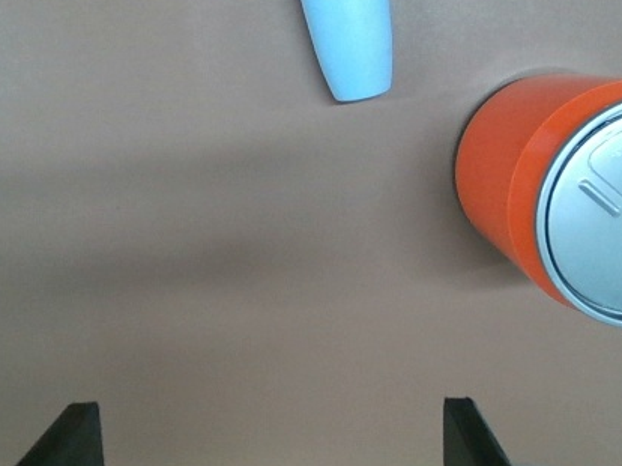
the cup @ (346,6) lateral displacement relative to the gripper = Right: 44 mm.
forward distance from the jaw tips along the approach axis to the cup @ (346,6) = 360 mm.
wrist frame vert delta from the gripper's centerline to the cup @ (346,6) = Up: 183 mm.
